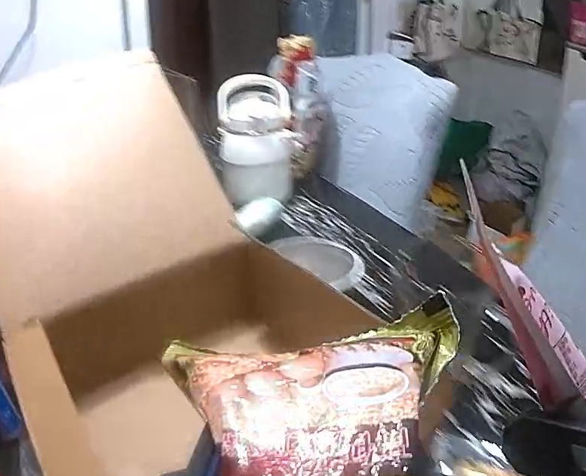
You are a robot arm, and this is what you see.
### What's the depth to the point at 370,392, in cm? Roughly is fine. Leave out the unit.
10

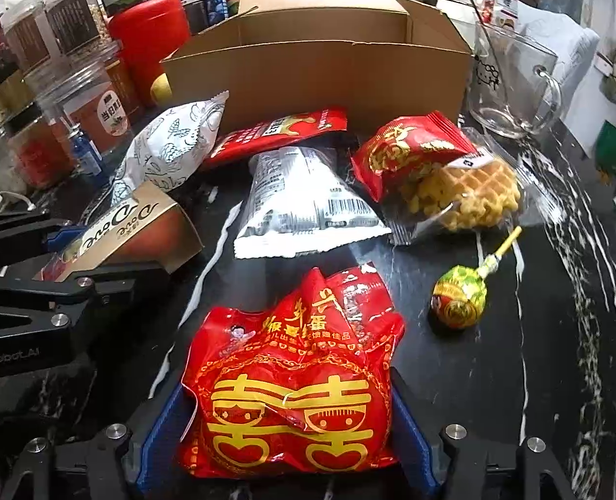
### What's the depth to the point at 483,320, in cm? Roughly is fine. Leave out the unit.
13

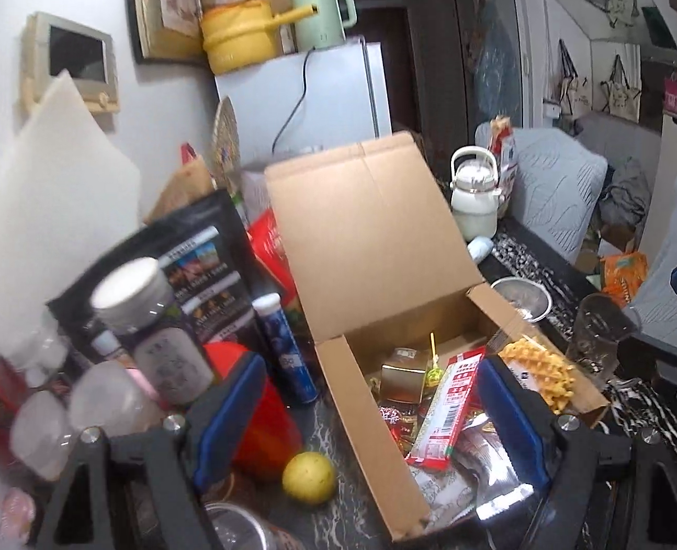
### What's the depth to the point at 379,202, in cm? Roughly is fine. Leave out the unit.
42

